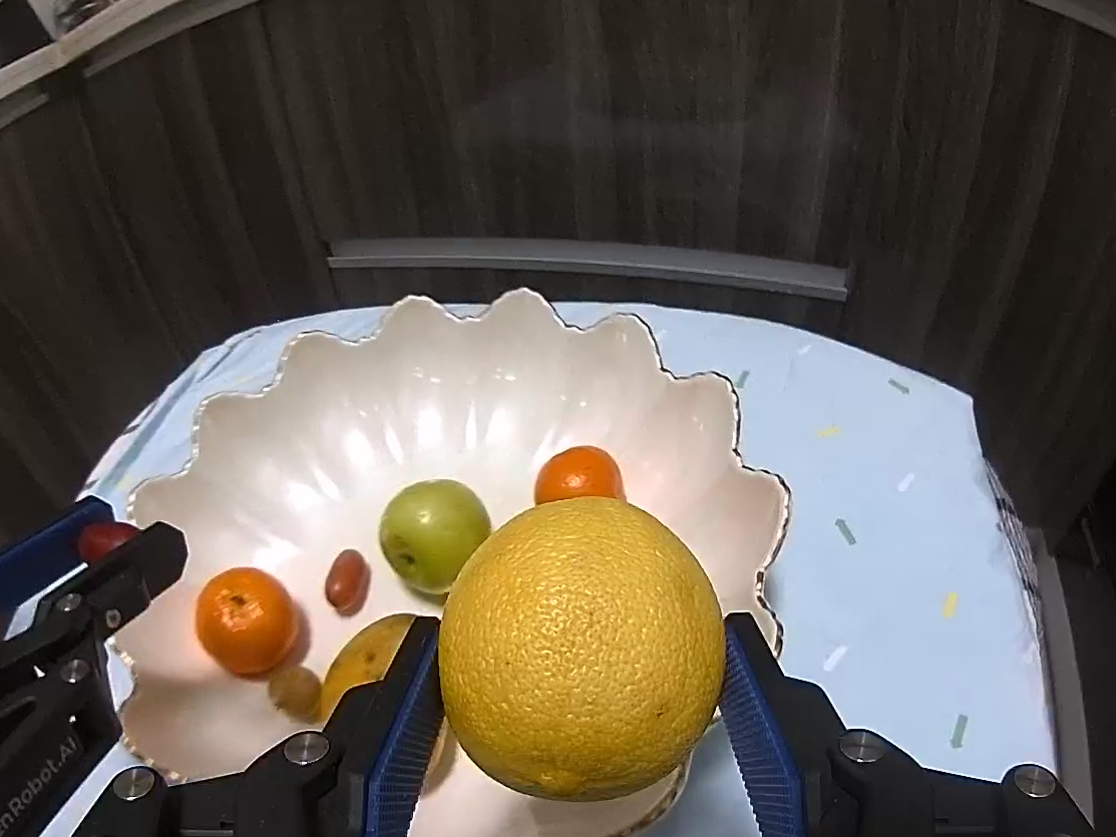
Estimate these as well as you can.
**How wide does the large yellow citrus measure, in centimetres? Tell me briefly.**
Probably around 4.9 centimetres.

**Ranking the green apple and the white scalloped bowl by distance from the camera, which comes out farther? Tell me briefly.**
The white scalloped bowl, by depth.

**Of the light blue cloth and the large yellow citrus, which lies nearer to the camera? Answer in a sentence.**
The large yellow citrus is closer to the camera.

